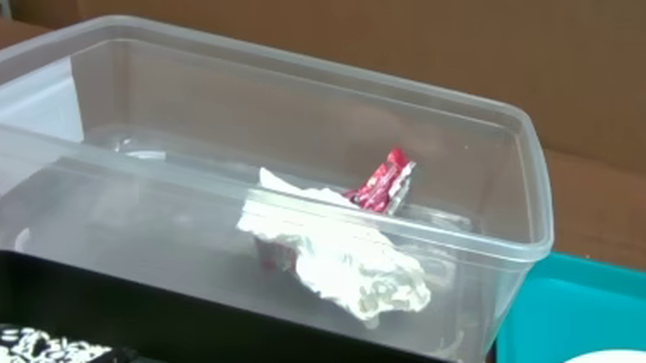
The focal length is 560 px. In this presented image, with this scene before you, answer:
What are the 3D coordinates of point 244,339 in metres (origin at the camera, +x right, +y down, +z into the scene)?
(-0.037, 0.077, 0.279)

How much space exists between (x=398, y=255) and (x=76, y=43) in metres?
0.27

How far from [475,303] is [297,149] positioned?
216 millimetres

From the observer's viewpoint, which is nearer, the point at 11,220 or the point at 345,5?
the point at 11,220

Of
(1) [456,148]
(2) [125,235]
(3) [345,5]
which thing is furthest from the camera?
(3) [345,5]

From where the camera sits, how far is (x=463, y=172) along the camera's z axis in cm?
41.0

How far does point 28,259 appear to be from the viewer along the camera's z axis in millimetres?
293

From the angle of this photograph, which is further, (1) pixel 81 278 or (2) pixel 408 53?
(2) pixel 408 53

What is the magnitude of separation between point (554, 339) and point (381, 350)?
14.2cm

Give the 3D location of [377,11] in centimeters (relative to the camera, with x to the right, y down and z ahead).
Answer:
(5.9, -18.0, 58.6)

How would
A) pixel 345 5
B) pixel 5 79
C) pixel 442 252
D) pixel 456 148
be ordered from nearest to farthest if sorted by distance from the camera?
pixel 442 252 < pixel 5 79 < pixel 456 148 < pixel 345 5

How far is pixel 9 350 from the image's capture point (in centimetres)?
29.4

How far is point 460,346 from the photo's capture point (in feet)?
0.96

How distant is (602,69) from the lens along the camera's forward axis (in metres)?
0.54

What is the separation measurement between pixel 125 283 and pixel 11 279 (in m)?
0.06

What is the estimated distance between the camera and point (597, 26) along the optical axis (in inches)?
20.40

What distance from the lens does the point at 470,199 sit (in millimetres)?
419

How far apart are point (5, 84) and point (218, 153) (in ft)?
0.50

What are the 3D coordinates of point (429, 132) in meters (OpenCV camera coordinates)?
(0.079, -0.036, 0.402)

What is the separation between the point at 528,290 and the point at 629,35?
307mm

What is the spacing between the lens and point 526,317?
0.35 meters

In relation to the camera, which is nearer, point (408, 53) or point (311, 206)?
point (311, 206)

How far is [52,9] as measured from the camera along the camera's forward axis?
28.71 inches
